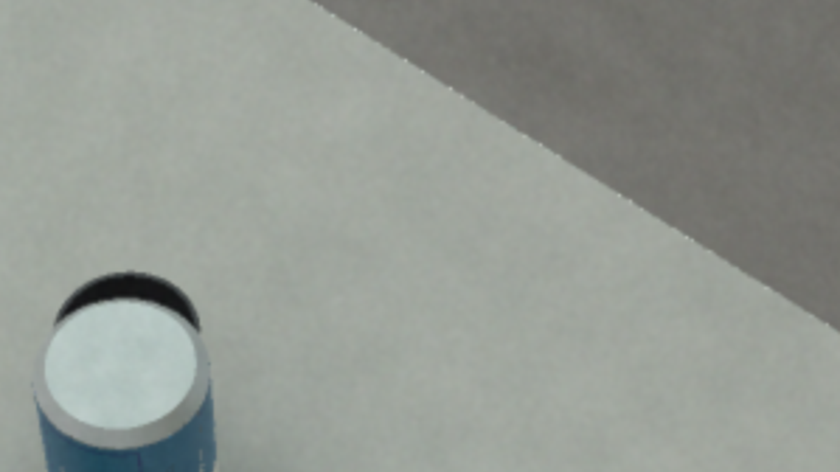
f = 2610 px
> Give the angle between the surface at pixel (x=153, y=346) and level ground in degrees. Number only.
0
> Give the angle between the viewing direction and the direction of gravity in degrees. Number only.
36
